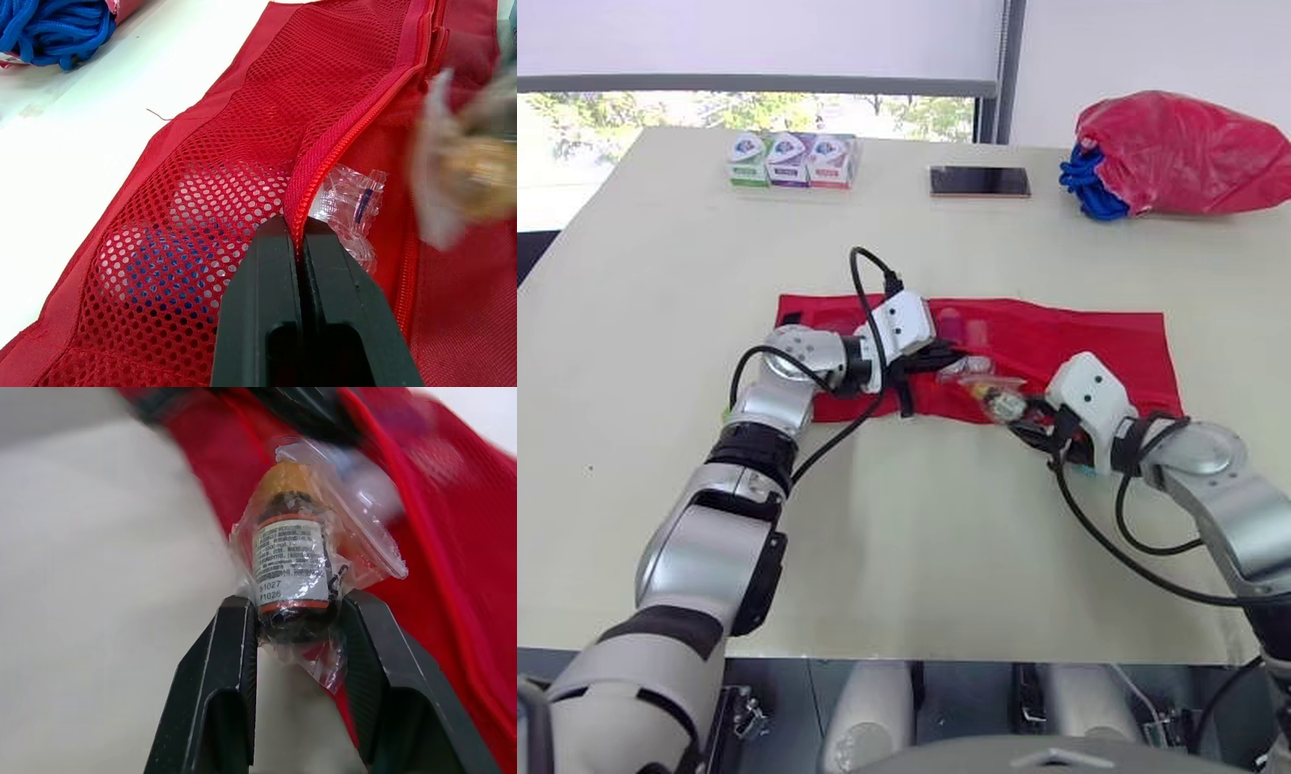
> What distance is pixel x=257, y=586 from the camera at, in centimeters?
8.8 centimeters.
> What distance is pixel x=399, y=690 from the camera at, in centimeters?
5.8 centimeters.
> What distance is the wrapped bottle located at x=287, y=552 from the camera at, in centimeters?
8.5 centimeters.
